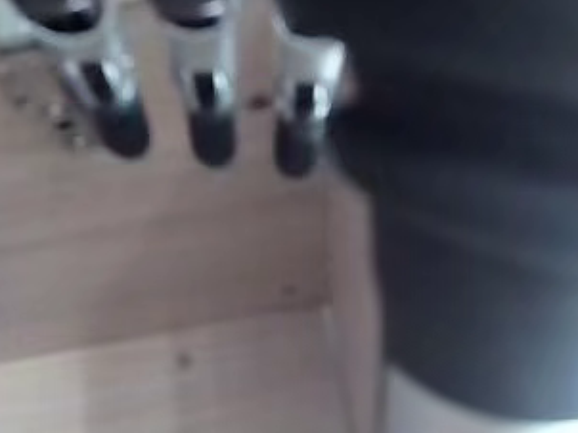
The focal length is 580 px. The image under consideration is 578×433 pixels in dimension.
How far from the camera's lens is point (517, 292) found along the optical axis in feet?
0.214

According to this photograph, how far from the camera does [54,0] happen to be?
3.51 inches

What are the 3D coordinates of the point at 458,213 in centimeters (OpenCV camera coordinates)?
(1.8, 0.0, 6.4)

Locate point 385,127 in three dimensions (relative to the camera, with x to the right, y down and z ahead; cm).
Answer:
(1.0, -1.0, 6.5)

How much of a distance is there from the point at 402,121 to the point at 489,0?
1.4 centimetres

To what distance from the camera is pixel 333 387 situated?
459mm

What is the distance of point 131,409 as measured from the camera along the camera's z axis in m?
0.465

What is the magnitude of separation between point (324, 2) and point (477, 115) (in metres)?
0.021

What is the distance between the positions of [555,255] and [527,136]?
0.047 feet

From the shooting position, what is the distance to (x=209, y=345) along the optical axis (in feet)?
1.585

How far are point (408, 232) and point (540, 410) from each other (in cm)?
3.2

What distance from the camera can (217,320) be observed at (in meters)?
0.472

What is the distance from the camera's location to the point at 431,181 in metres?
0.064

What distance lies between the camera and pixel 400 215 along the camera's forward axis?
68 mm

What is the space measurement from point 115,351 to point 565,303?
467 mm

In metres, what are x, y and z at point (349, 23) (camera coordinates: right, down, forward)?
(0.006, -0.020, 0.065)

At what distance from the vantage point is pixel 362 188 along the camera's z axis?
0.230 feet

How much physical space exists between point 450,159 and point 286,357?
434 millimetres
